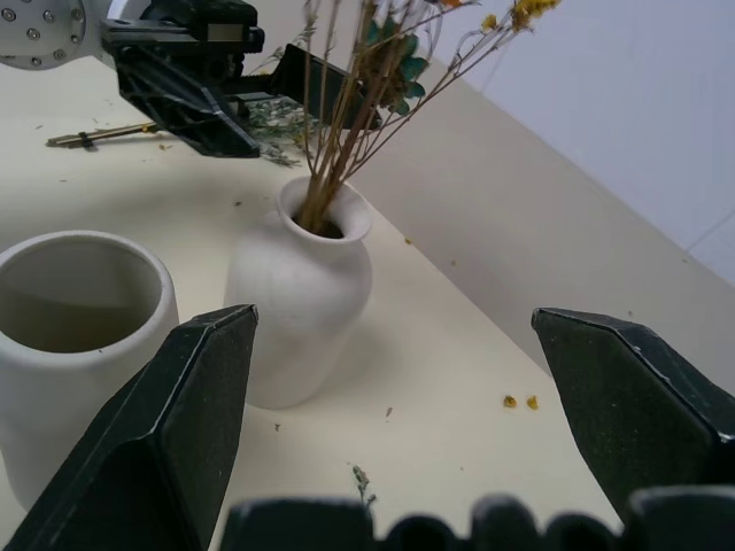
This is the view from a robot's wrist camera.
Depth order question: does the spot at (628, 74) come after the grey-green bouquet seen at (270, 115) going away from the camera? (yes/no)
yes

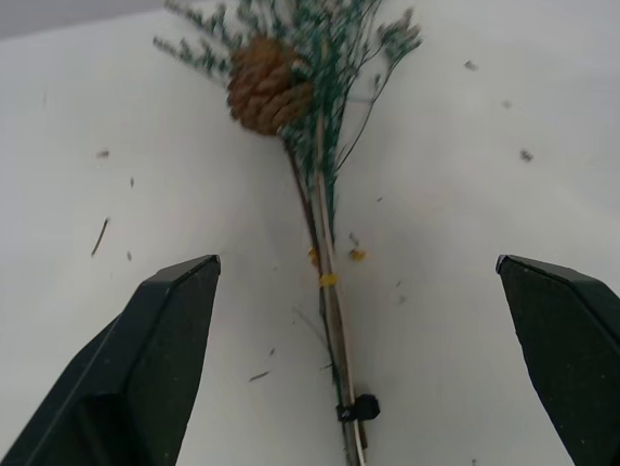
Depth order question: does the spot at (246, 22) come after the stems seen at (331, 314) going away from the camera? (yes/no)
yes

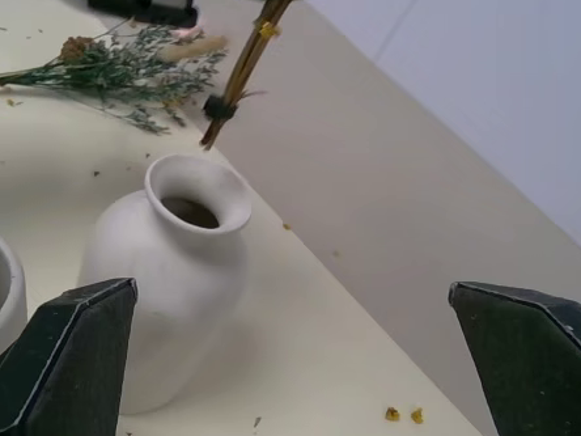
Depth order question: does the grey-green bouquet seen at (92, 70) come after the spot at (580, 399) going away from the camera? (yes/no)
yes

